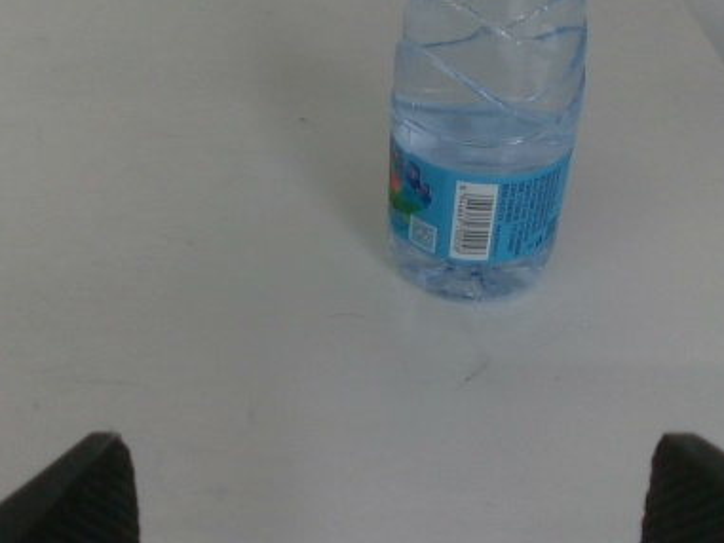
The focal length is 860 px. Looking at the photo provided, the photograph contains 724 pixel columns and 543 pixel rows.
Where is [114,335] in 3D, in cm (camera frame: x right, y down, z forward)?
(-8.8, 2.3, 30.5)

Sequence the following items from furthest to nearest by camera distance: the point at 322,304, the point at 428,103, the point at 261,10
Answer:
the point at 261,10 → the point at 322,304 → the point at 428,103

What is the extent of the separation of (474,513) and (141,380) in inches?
4.64

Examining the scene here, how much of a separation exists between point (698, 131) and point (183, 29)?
28.2cm

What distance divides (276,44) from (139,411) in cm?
26.2

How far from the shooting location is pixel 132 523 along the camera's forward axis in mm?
115

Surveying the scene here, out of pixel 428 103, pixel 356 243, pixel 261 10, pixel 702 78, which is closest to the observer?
pixel 428 103

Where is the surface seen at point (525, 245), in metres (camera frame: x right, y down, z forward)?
(0.057, -0.009, 0.302)

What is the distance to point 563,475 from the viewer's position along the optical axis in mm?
264

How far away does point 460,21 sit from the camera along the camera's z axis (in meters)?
0.251

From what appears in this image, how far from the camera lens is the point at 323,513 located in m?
0.252

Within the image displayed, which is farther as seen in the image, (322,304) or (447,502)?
(322,304)

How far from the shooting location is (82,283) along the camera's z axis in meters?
0.325

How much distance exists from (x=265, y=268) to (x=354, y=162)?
82 millimetres

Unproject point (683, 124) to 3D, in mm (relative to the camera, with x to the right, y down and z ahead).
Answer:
(157, -72, 423)

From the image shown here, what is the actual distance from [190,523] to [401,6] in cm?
36.4

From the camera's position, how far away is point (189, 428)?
0.275 m

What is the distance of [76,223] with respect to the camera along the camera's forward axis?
35.3 centimetres

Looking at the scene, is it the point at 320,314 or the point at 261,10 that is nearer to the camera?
the point at 320,314

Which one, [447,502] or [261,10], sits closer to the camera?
[447,502]

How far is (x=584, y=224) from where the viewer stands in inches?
14.18

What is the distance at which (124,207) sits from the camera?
36.1 cm

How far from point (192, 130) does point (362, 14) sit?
15.4 centimetres
